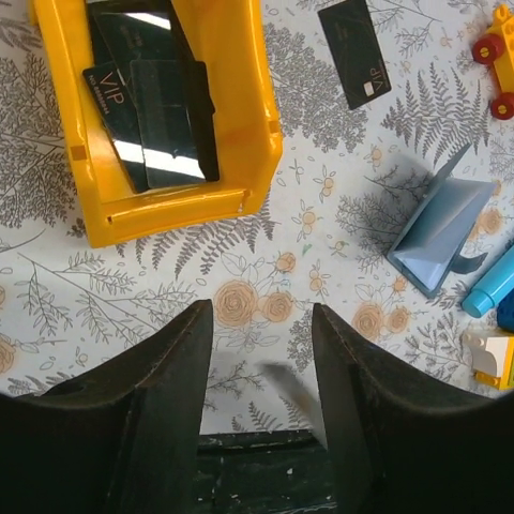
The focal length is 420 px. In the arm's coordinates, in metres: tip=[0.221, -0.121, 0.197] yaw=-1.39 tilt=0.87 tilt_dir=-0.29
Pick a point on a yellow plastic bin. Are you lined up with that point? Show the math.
Yellow plastic bin: at (223, 29)
Where the gripper would land if lowered straight down: (144, 256)
Offset right in the picture ≈ 0.041 m
Offset up in the picture ≈ 0.149 m
Picture right, in the arm's axes = (cos(yaw), sin(yaw)) = (cos(-1.39), sin(-1.39)) = (0.180, -0.984)
Picture up, in the arm's axes = (-sin(yaw), cos(yaw)) = (0.984, 0.180)
Move = offset right · picture right + offset up · picture up = 0.041 · (0.180, -0.984) + 0.149 · (0.984, 0.180) = (0.154, -0.014) m
New position = tip + move = (0.221, -0.121) + (0.154, -0.014) = (0.375, -0.135) m
Length of the move = √(0.154² + (-0.014)²) = 0.155 m
Lined up (within 0.02 m)? 0.155 ≥ 0.02, so no
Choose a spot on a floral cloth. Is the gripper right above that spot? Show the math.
Floral cloth: at (32, 307)
Where the gripper would land if lowered straight down: (144, 256)
Offset right in the picture ≈ -0.074 m
Offset up in the picture ≈ -0.031 m
Picture right, in the arm's axes = (cos(yaw), sin(yaw)) = (cos(-1.39), sin(-1.39)) = (0.180, -0.984)
Picture up, in the arm's axes = (-sin(yaw), cos(yaw)) = (0.984, 0.180)
Move = offset right · picture right + offset up · picture up = -0.074 · (0.180, -0.984) + (-0.031) · (0.984, 0.180) = (-0.044, 0.067) m
New position = tip + move = (0.221, -0.121) + (-0.044, 0.067) = (0.177, -0.054) m
Length of the move = √((-0.044)² + 0.067²) = 0.080 m
Lined up (within 0.02 m)? 0.080 ≥ 0.02, so no
